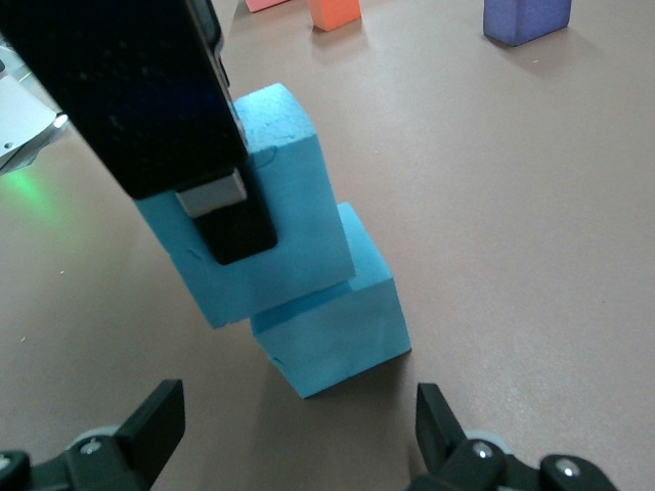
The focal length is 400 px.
- the blue block at pixel x=299, y=233 distance to camera: 137 mm
- the point at x=553, y=267 distance to camera: 218 mm
- the point at x=625, y=361 distance to camera: 175 mm
- the point at x=368, y=323 distance to camera: 182 mm
- the point at x=489, y=284 distance to camera: 222 mm
- the point at x=498, y=115 distance to camera: 328 mm
- distance from the point at x=368, y=323 to the blue block at pixel x=299, y=233: 66 mm
- the point at x=556, y=65 camera range: 355 mm
